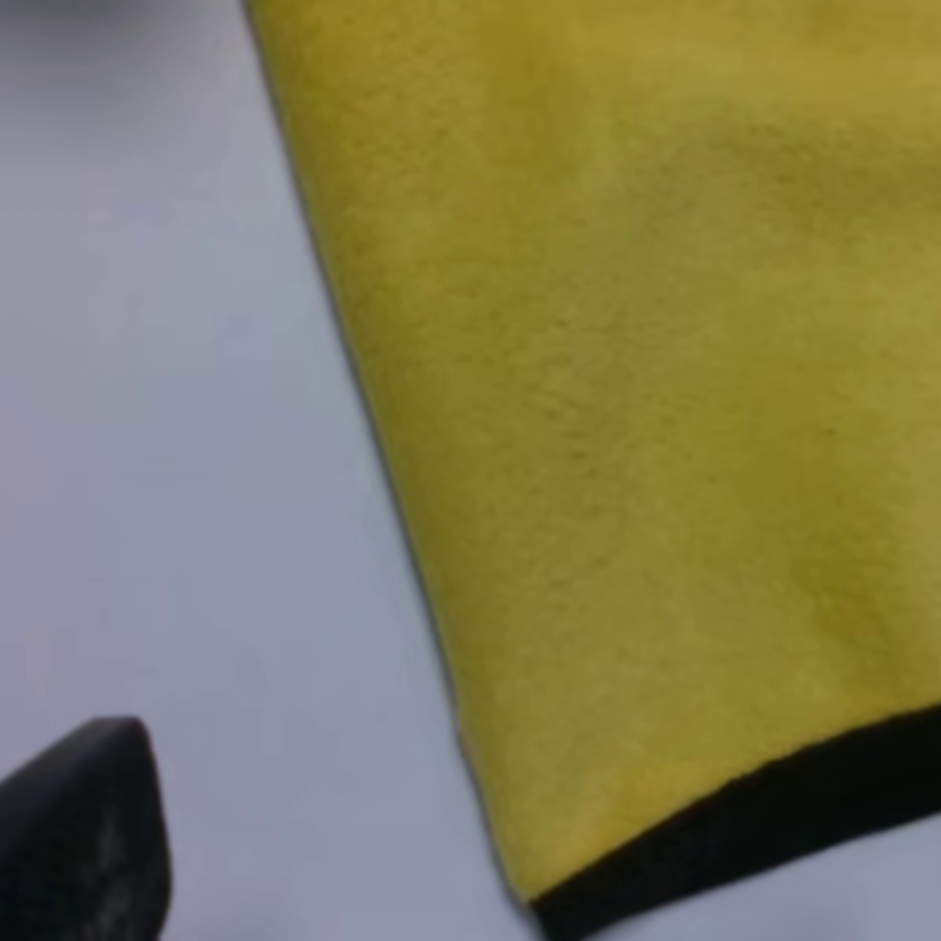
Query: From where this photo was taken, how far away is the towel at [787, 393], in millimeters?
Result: I'd say 201 millimetres.
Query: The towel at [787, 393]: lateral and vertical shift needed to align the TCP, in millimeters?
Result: Move 30 millimetres right and 11 millimetres up to align with the towel at [787, 393].
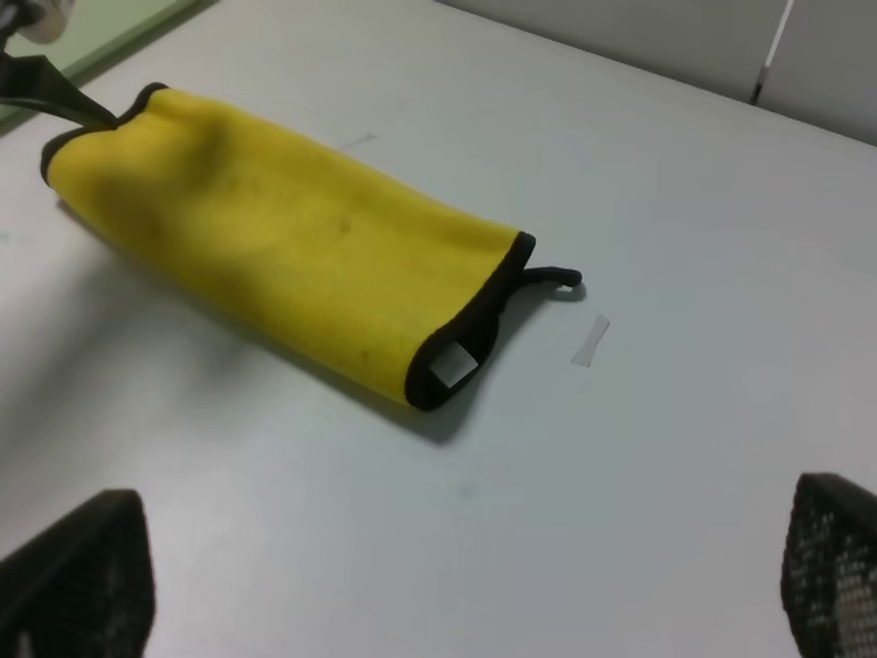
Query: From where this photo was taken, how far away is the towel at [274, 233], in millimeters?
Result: I'd say 482 millimetres.
